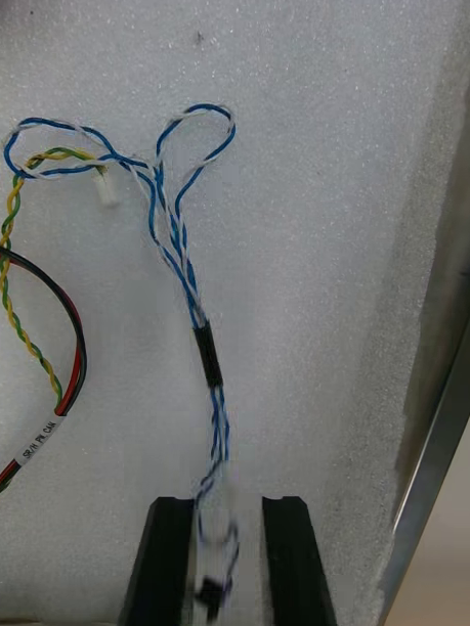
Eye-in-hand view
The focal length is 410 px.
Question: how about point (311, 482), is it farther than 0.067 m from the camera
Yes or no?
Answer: Yes.

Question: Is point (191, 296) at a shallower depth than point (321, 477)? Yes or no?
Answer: Yes.

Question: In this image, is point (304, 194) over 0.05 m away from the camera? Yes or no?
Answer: Yes.

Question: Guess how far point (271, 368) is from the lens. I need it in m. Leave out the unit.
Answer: 0.136

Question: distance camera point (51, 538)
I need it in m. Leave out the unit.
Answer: 0.150

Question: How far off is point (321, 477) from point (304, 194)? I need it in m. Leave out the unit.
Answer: 0.104

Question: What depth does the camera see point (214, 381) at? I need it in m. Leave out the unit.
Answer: 0.135

